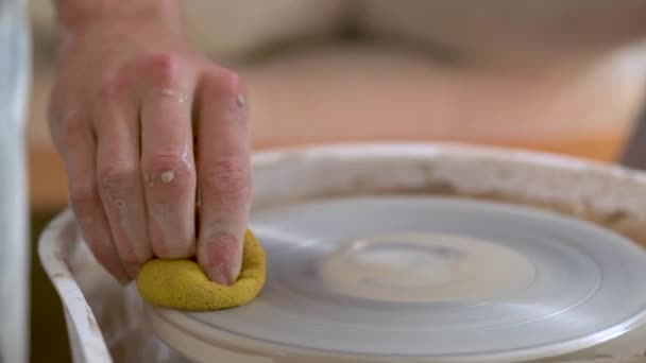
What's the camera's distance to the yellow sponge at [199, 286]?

55.4 cm from the camera.

